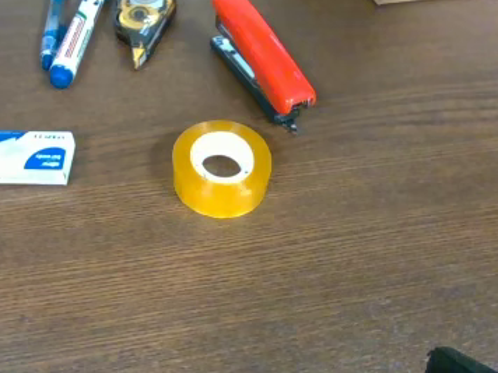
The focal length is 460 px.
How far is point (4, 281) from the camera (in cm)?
21.9
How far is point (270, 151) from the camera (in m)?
0.274
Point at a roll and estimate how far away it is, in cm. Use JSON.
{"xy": [221, 196], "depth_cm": 23.5}
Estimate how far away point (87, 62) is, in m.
0.315
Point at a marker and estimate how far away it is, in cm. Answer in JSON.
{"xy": [69, 57], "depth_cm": 29.3}
